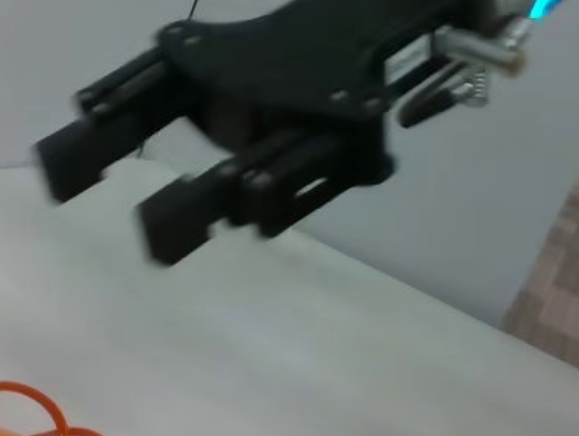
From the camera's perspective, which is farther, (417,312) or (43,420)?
(417,312)

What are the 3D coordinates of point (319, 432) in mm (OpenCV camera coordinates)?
(16, 117, 511)

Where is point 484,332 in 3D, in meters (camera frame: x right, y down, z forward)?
(0.170, 0.100, 0.835)

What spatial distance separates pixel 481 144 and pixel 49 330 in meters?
0.524

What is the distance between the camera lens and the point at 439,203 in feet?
2.987

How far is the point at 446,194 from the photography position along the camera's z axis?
90.8 centimetres

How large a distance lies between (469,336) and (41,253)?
0.384 meters

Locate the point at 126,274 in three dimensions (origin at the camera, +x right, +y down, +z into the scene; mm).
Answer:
(-110, 39, 616)

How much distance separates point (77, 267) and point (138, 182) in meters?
0.267

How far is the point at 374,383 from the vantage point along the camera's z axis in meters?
0.612

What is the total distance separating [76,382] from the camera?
0.450 meters

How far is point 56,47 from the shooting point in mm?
722

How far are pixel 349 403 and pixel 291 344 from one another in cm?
6.7

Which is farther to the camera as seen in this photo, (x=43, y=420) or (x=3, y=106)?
(x=3, y=106)

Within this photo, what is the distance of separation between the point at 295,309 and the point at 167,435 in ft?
0.848

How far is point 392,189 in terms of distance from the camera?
0.919 metres

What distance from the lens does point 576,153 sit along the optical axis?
87.6 centimetres

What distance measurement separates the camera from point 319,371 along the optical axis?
23.39 inches

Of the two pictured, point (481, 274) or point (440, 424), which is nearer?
point (440, 424)

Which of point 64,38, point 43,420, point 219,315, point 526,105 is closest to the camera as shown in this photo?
point 43,420

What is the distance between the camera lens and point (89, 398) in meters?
0.440

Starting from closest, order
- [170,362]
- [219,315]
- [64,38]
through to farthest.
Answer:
[170,362], [219,315], [64,38]
